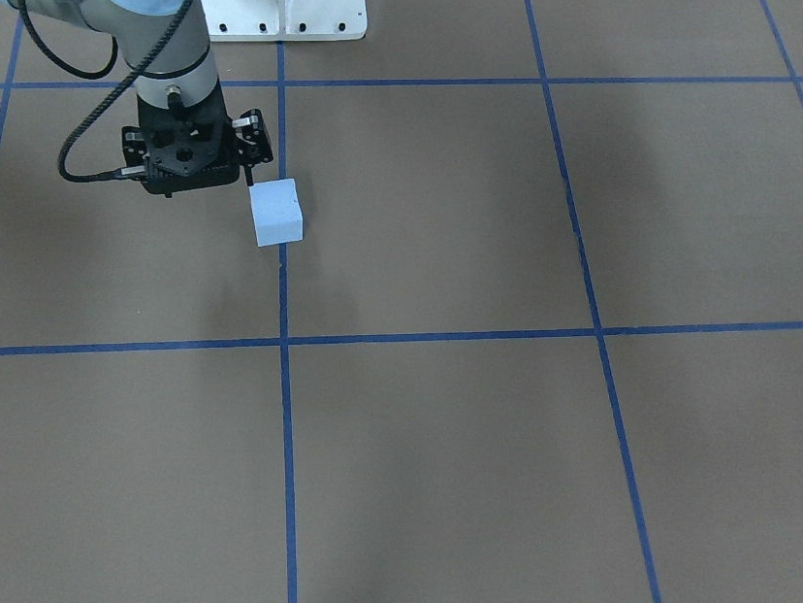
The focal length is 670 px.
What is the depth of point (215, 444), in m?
0.78
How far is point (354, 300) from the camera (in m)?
0.86
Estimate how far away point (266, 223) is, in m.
0.85
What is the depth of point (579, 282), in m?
0.89
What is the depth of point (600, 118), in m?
1.00
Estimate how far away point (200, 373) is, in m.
0.81
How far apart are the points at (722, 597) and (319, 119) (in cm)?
76.3
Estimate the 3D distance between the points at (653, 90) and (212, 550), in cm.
89.1
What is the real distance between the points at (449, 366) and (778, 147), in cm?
61.8
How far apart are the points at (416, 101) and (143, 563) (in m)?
0.71
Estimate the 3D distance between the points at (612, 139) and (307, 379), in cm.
56.6
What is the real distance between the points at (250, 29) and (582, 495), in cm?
78.3
